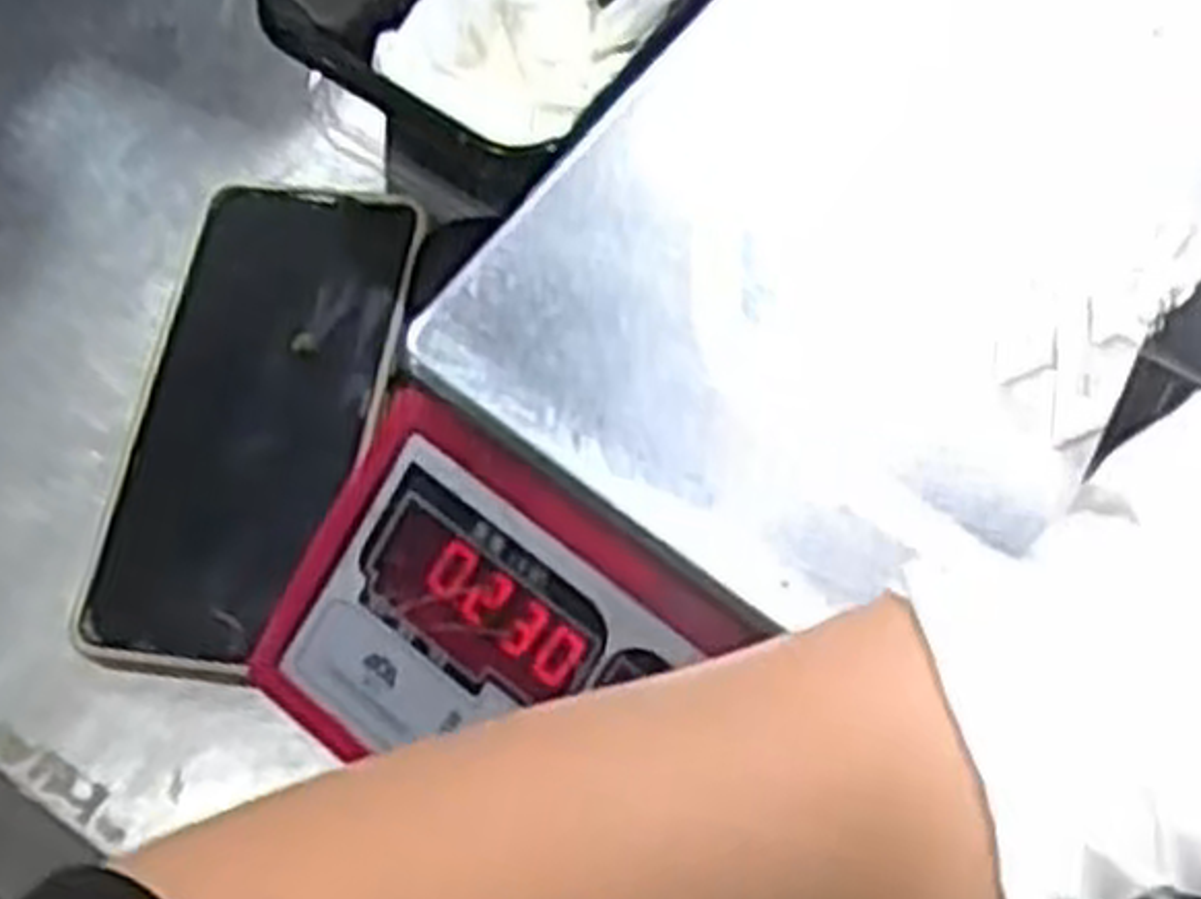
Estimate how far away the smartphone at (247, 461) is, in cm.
50.1
